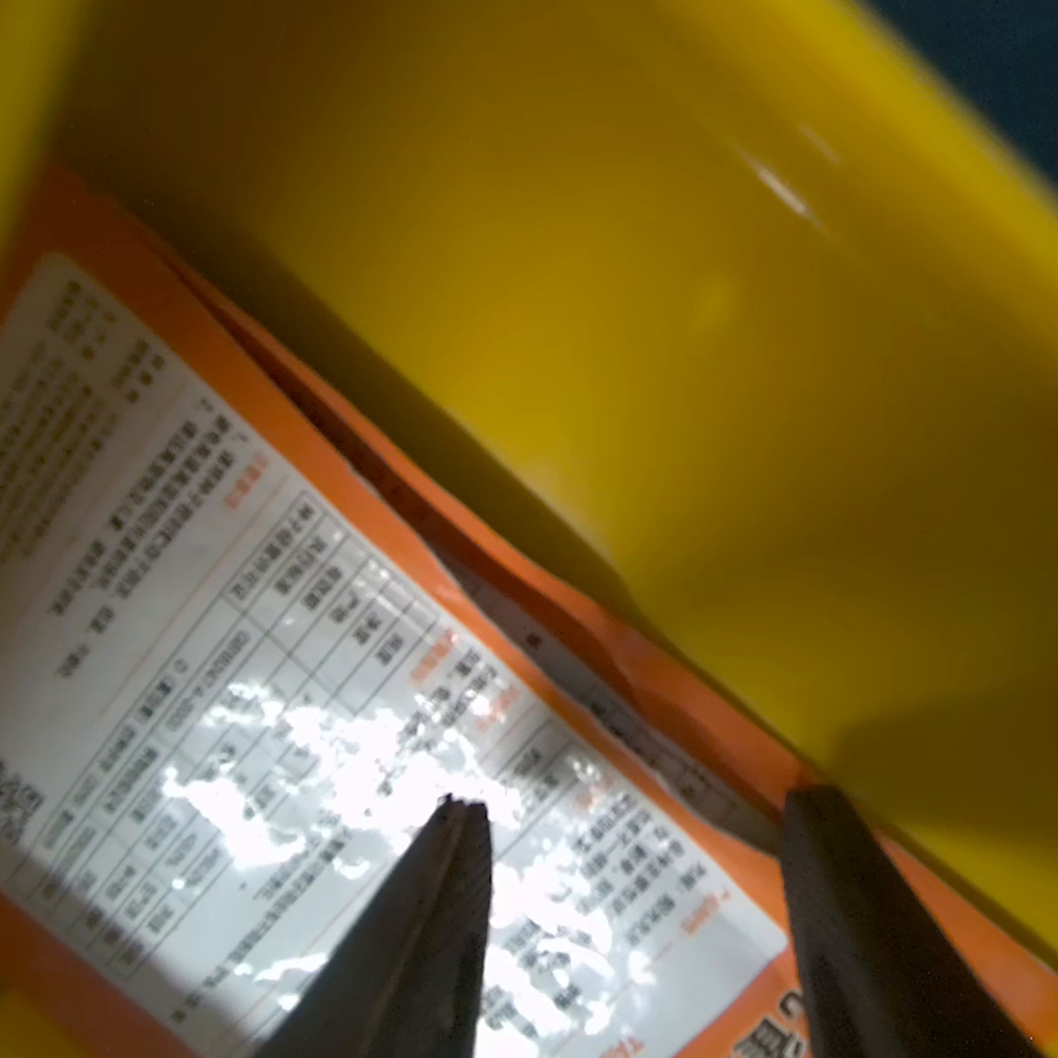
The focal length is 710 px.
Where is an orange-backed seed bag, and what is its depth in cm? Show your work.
Position in the image: (177, 679)
Endpoints: (96, 1052), (506, 546)
Size in the image = √((506 − 96)² + (1052 − 546)²) = 651 px
Actual size ≈ 10.7 cm
Depth = focal length × actual size ÷ size in the image = 710 × 10.7 ÷ 651 = 11.7 cm
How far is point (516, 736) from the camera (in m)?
0.105
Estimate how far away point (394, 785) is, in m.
0.108
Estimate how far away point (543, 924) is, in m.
0.108
